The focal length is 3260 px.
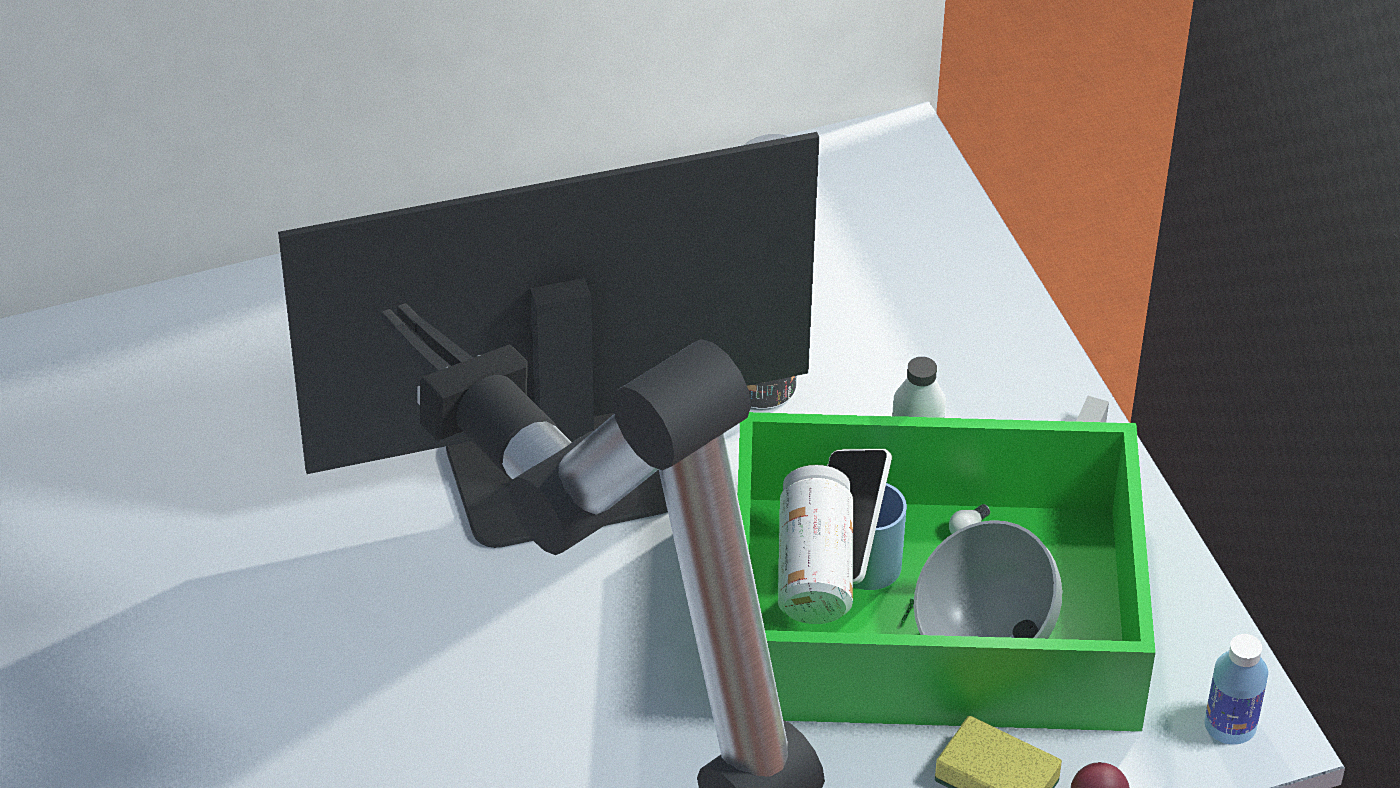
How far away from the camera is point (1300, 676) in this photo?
4.07 m

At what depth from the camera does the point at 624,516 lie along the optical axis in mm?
3349

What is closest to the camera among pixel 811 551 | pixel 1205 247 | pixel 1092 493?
pixel 811 551

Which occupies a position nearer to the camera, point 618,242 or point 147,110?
point 618,242

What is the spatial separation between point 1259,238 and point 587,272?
40.42 inches

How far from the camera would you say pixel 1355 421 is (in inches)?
147.38

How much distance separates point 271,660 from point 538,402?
370 mm

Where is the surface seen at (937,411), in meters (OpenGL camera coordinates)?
(0.241, -0.018, -3.314)

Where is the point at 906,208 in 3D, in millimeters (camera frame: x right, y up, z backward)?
(234, 210, -3692)

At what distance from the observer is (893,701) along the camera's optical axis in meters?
3.15

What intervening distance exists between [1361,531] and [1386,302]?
331 mm

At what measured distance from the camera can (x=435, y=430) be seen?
2.96 m

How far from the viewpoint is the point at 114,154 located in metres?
3.45

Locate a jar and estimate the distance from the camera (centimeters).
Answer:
(815, 545), 313.4 centimeters

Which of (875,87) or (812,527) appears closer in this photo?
(812,527)

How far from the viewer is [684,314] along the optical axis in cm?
328.2

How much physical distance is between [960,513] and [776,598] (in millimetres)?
211

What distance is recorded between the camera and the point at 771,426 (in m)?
3.30

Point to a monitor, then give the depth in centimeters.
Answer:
(553, 298), 318.3 centimeters
